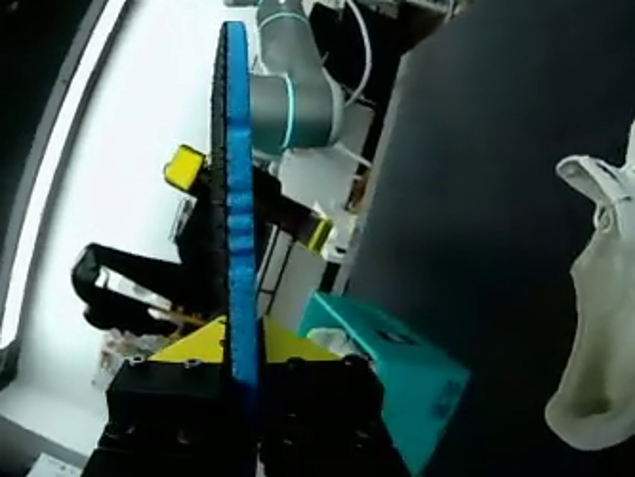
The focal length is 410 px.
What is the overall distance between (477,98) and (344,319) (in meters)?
0.428

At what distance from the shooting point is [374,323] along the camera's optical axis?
63.0 cm

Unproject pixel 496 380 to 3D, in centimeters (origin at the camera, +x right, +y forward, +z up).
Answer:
(21.4, 42.3, -17.3)

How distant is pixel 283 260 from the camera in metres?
3.314

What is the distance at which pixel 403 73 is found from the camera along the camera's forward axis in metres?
1.050

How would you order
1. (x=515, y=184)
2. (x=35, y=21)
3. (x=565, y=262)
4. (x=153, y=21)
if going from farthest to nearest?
1. (x=153, y=21)
2. (x=35, y=21)
3. (x=515, y=184)
4. (x=565, y=262)

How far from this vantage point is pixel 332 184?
3.332m

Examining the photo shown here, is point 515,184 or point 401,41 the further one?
point 401,41

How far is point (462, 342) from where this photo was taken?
513 millimetres

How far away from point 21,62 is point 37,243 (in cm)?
157.0

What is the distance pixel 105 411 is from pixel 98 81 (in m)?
3.008

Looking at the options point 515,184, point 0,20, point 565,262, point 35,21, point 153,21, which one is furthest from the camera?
point 153,21

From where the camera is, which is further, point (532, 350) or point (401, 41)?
point (401, 41)

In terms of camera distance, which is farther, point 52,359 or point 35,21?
point 52,359

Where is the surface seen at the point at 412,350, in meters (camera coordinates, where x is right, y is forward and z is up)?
(0.131, 0.523, -0.153)

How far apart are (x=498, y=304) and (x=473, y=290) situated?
62mm

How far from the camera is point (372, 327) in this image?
1.947ft

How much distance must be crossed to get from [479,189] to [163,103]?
2986 mm

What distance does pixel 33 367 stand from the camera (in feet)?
9.766

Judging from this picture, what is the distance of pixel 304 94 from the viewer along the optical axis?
0.463m

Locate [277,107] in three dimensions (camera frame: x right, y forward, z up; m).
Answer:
(-0.046, 0.457, 0.154)

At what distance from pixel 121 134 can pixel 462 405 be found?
3.211m

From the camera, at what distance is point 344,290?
3.340 feet
